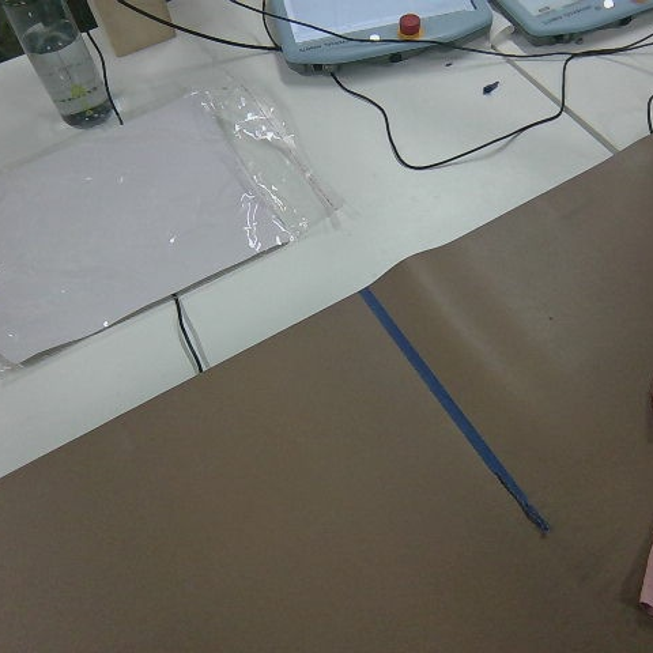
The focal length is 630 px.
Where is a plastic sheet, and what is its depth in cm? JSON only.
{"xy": [117, 204], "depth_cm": 75.7}
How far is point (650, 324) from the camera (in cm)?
54.0
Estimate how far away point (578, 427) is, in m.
0.494
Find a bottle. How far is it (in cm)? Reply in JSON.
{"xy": [56, 61], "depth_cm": 76.7}
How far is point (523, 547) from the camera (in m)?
0.449
